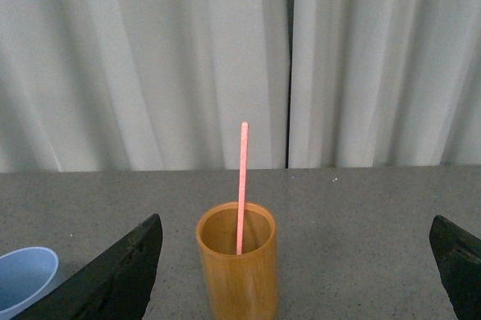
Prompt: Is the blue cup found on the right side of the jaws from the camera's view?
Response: No

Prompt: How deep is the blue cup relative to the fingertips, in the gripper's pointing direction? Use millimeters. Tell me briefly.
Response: About 164 millimeters, forward only.

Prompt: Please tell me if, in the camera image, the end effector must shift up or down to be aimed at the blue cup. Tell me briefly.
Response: Down.

